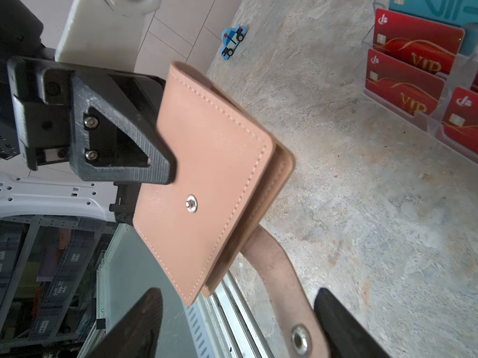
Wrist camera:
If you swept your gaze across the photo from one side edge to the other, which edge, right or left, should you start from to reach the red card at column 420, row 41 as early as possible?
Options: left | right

right

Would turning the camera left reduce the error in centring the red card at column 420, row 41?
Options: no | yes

no

